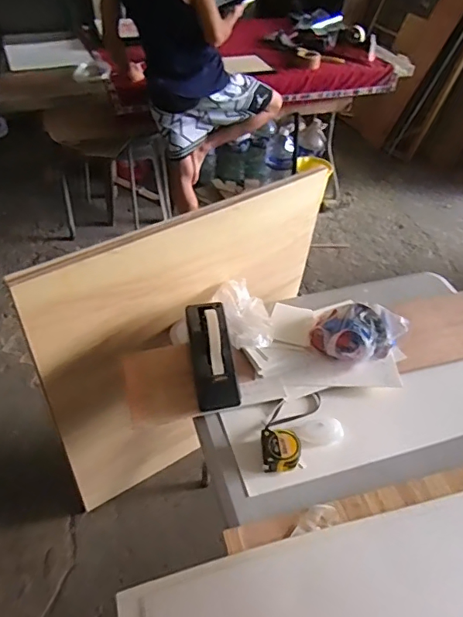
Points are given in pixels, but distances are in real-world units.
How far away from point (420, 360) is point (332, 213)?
1.825 meters

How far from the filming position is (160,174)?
8.162ft

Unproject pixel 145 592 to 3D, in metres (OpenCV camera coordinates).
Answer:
(-0.122, 0.403, 0.697)

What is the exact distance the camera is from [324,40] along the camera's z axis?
2.470 m

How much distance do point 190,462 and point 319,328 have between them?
2.485 ft

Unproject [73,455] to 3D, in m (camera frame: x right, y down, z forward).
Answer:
(-0.396, 0.369, 1.231)

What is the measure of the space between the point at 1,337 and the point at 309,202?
1.471 meters

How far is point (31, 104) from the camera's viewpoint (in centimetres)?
195.1

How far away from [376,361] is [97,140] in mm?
1658

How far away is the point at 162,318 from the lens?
1049 millimetres

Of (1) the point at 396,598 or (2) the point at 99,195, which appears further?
(2) the point at 99,195

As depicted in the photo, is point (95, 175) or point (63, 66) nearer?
point (63, 66)

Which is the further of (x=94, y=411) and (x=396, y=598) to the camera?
(x=94, y=411)

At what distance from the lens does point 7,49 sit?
7.397 ft

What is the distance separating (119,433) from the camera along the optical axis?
1.239 metres

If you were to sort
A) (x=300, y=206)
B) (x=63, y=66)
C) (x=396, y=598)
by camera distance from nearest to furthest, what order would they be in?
(x=396, y=598) < (x=300, y=206) < (x=63, y=66)

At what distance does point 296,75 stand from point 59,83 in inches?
40.28

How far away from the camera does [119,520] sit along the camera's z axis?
1474mm

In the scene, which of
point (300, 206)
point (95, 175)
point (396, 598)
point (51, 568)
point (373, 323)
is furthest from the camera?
point (95, 175)

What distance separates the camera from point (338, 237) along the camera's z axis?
259.0 centimetres

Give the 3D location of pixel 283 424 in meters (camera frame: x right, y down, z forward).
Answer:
(0.094, 0.209, 0.884)

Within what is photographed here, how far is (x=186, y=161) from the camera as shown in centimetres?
213.3

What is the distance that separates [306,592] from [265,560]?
6.8 centimetres
